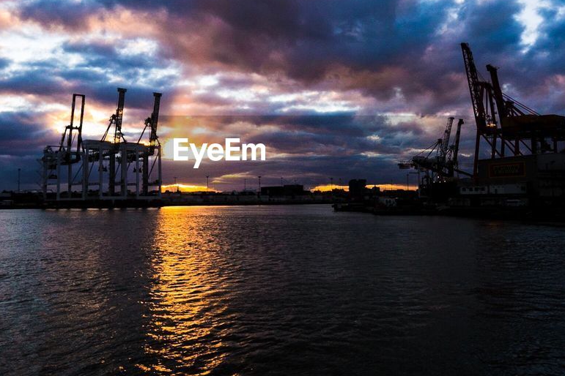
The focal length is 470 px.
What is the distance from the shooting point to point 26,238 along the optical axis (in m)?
54.2

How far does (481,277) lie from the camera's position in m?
26.2

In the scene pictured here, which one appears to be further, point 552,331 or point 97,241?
point 97,241

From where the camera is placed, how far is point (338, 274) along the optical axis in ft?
91.0

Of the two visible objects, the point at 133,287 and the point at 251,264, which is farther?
the point at 251,264

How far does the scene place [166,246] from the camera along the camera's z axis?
46.7 m

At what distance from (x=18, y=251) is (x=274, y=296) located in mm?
29951

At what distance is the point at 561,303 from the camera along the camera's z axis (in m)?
19.6

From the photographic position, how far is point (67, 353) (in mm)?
13965

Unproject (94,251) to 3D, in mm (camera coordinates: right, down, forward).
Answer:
(-16105, 5372, 40886)

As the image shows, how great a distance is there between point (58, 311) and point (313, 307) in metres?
10.1

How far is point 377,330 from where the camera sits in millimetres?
15900

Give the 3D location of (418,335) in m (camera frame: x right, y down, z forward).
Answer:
(4.33, 4.68, 15.22)

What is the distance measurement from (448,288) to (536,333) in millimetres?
8015

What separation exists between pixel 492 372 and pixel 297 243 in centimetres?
3630

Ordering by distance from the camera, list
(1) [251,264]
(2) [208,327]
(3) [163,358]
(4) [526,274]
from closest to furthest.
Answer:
(3) [163,358] → (2) [208,327] → (4) [526,274] → (1) [251,264]

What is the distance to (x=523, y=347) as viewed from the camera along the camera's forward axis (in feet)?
45.4

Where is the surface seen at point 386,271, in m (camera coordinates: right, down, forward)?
(6.39, 5.07, 28.99)

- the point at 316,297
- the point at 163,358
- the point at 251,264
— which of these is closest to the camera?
the point at 163,358

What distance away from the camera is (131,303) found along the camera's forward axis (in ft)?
68.2

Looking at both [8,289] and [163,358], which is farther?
[8,289]

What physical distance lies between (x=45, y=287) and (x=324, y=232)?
43.0 m

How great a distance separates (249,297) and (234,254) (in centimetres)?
1863
